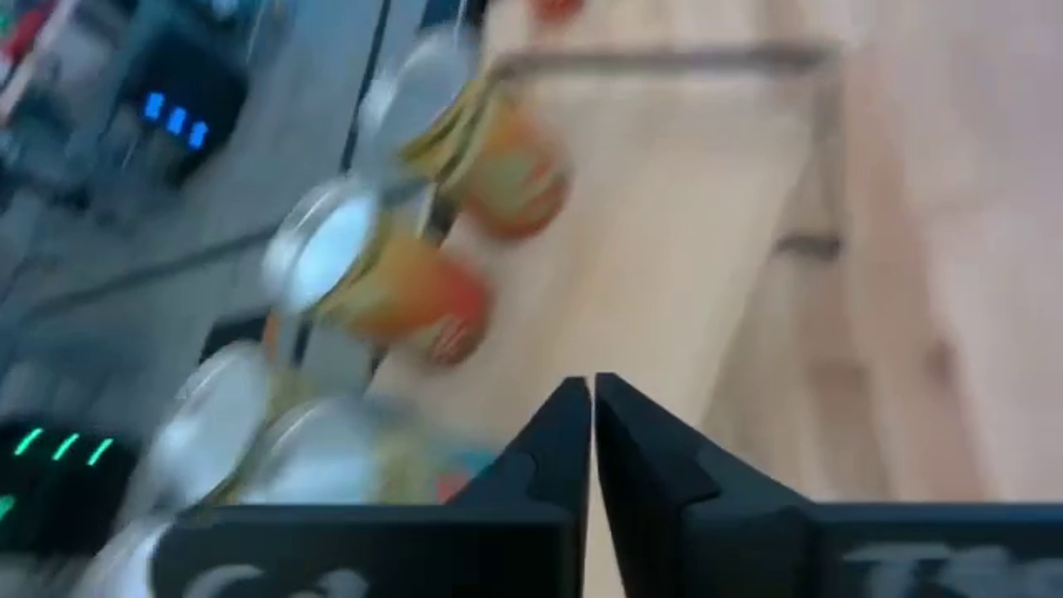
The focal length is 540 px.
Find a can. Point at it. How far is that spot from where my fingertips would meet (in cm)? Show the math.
Where the fingertips would meet: at (586, 398), depth ≈ 11.0 cm
Can: at (356, 273), depth ≈ 23.0 cm
Forward = object depth - fingertip depth = 23.0 - 11.0 = 12.0 cm
Right of the fingertips ≈ -8.7 cm
Down from the fingertips ≈ -3.2 cm
Distance = √(forward² + right² + down²) = √(12.0² + (-8.7)² + (-3.2)²) = 15.2 cm
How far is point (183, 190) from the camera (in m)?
3.197
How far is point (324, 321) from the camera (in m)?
0.244
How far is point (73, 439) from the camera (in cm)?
218.6
